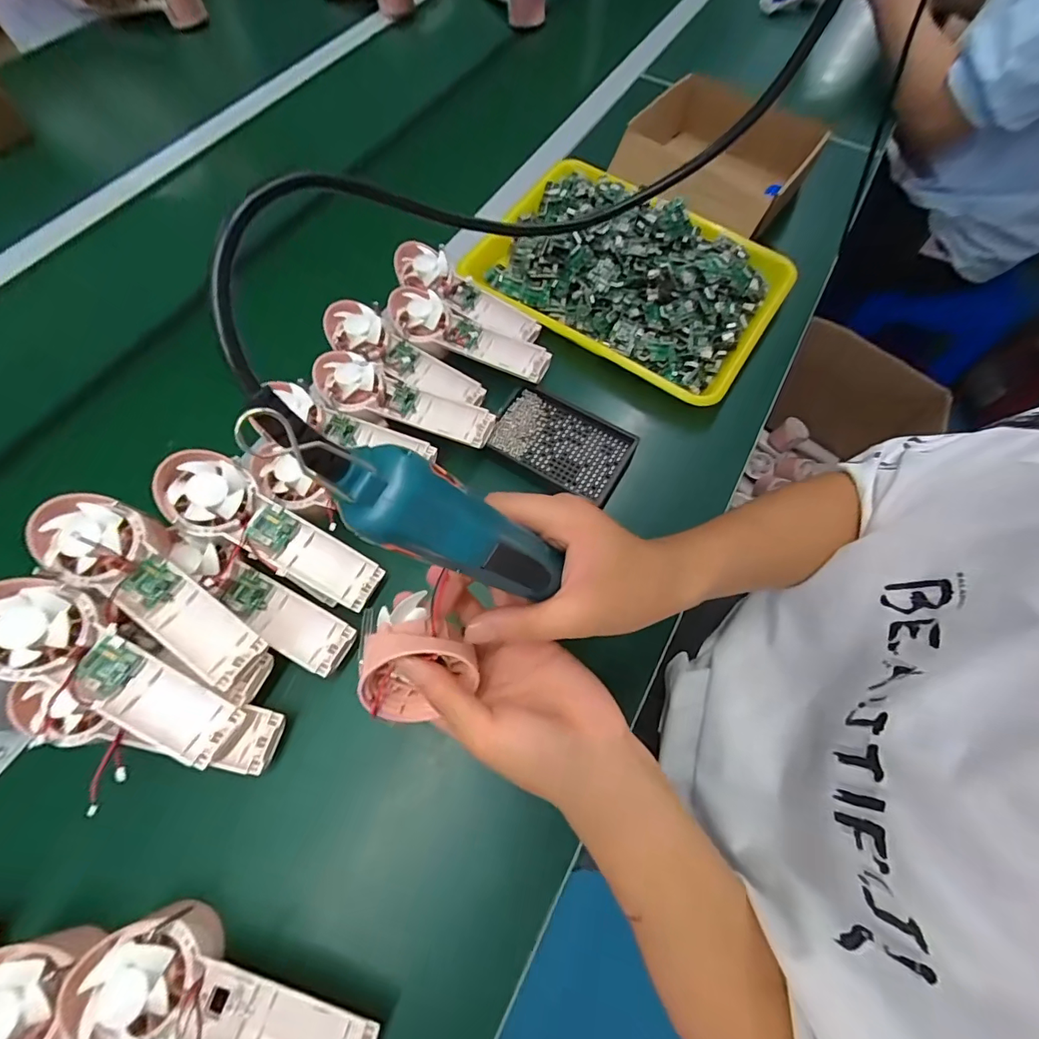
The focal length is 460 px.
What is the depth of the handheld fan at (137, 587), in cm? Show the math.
Edges: (39, 505), (260, 661)
Real span ≈ 19.6 cm
Apparent span = √((260 - 39)² + (661 - 505)²) = 271 px
Distance = focal length · real span / apparent span = 460 · 19.6 / 271 = 33.3 cm
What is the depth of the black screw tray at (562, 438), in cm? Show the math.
Edges: (498, 415), (623, 475)
Real span ≈ 13.7 cm
Apparent span = √((623 - 498)² + (475 - 415)²) = 139 px
Distance = focal length · real span / apparent span = 460 · 13.7 / 139 = 45.3 cm
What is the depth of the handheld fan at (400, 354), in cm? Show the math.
Edges: (323, 314), (485, 392)
Real span ≈ 18.6 cm
Apparent span = √((485 - 323)² + (392 - 314)²) = 180 px
Distance = focal length · real span / apparent span = 460 · 18.6 / 180 = 47.5 cm
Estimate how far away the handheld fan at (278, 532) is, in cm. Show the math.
Edges: (156, 469), (380, 582)
Real span ≈ 20.6 cm
Apparent span = √((380 - 156)² + (582 - 469)²) = 251 px
Distance = focal length · real span / apparent span = 460 · 20.6 / 251 = 37.8 cm
